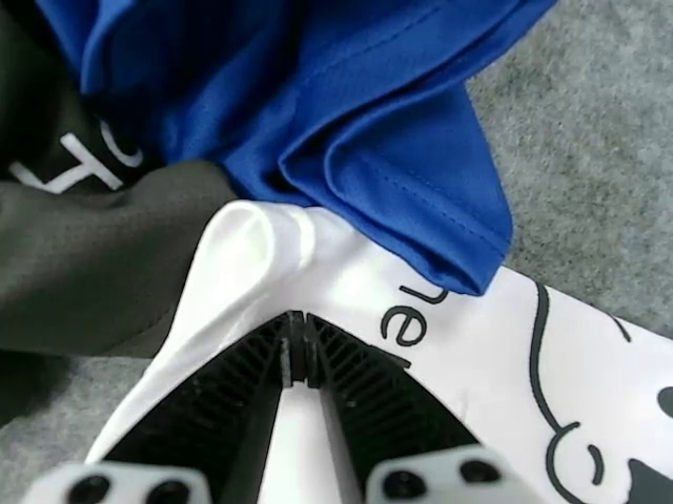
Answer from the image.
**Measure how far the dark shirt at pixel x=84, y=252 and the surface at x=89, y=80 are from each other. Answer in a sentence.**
The actual distance between the dark shirt at pixel x=84, y=252 and the surface at x=89, y=80 is close to 1.4 in.

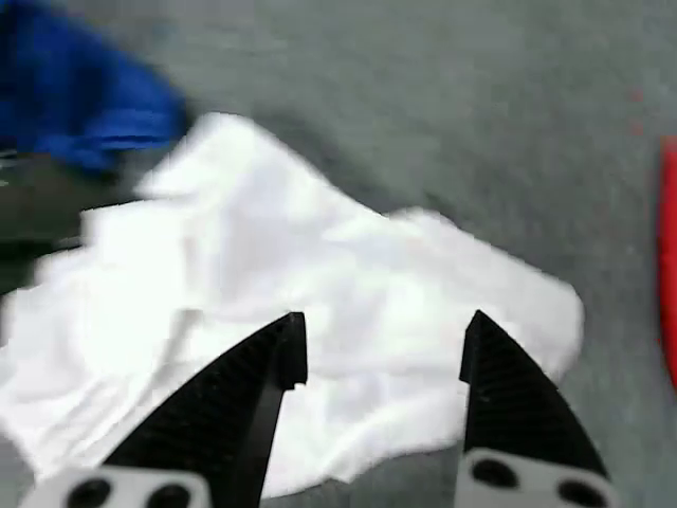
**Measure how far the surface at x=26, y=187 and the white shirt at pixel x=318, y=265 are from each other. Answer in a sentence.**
The actual distance between the surface at x=26, y=187 and the white shirt at pixel x=318, y=265 is close to 6.6 in.

